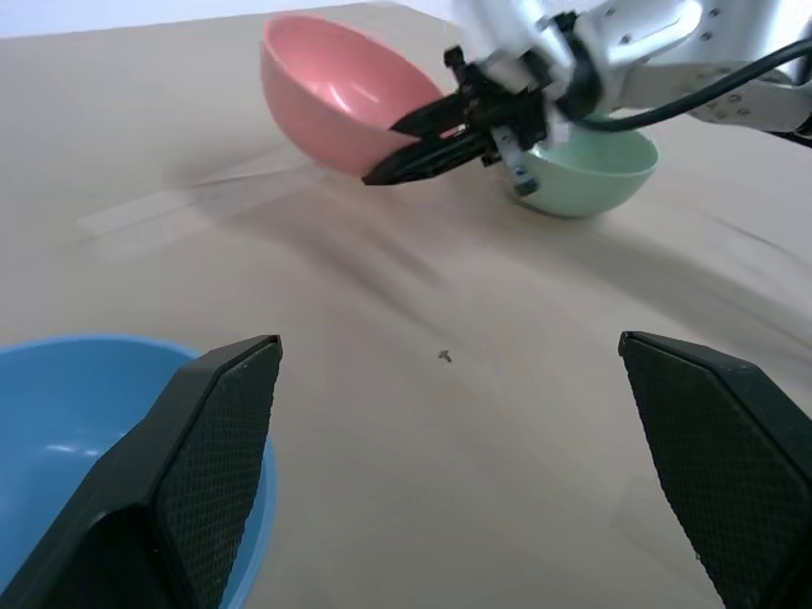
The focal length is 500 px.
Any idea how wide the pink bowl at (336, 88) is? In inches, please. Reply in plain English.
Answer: The pink bowl at (336, 88) has a width of 4.0 in.
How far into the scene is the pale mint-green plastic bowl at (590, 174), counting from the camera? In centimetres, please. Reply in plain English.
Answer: The camera sees the pale mint-green plastic bowl at (590, 174) at a depth of 35.5 cm.
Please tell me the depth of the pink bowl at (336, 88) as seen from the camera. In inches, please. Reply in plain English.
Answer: From the viewpoint of this photo, the pink bowl at (336, 88) is 14.4 in away.
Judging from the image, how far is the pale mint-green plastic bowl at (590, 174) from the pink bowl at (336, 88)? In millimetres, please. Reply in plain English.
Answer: Measured point to point, the pale mint-green plastic bowl at (590, 174) and the pink bowl at (336, 88) are 194 mm apart.
